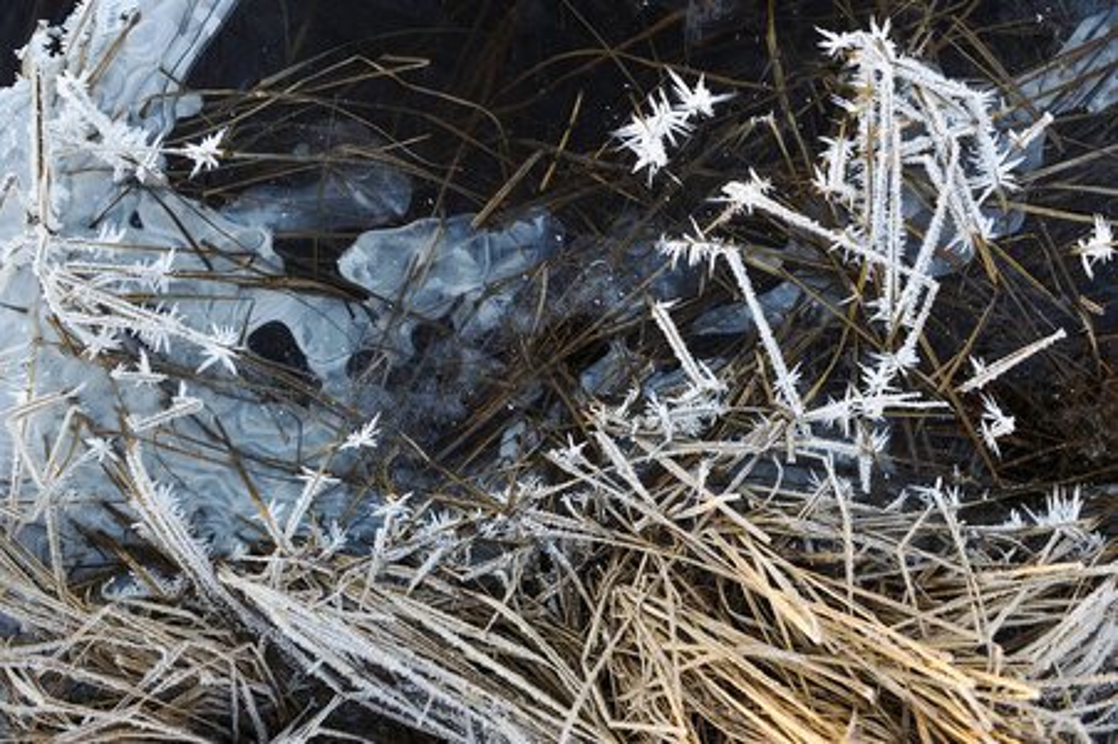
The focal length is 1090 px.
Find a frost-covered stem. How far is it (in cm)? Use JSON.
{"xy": [767, 336], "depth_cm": 43.3}
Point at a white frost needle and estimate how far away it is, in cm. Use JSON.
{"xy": [1007, 363], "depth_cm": 43.9}
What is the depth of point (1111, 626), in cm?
42.3
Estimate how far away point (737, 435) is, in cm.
46.5
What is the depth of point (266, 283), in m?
0.462
